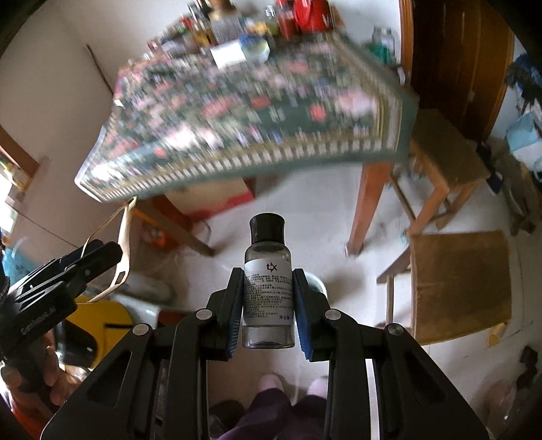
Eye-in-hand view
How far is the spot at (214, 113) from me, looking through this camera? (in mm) About 274 mm from the camera.
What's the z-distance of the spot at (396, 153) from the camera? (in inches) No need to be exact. Maybe 10 in.
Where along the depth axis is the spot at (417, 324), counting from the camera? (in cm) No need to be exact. Around 29 cm.
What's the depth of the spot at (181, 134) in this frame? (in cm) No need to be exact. Roughly 28 cm.
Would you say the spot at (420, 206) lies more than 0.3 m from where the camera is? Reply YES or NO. YES.
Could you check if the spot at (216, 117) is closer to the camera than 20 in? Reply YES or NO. YES.
